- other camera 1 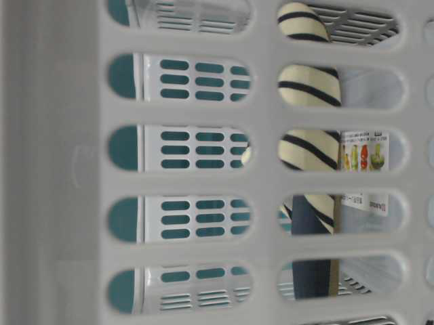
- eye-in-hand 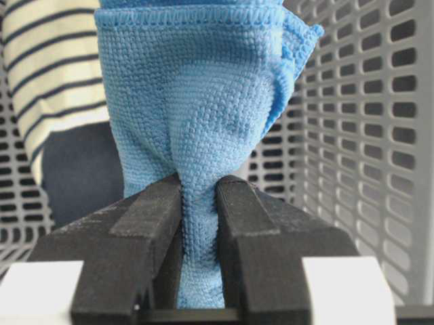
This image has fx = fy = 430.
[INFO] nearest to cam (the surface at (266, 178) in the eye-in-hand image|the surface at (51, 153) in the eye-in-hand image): surface at (51, 153) in the eye-in-hand image
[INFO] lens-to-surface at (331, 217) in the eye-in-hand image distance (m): 0.40
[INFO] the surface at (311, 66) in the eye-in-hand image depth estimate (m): 0.42
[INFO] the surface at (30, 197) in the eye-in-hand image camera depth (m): 0.47
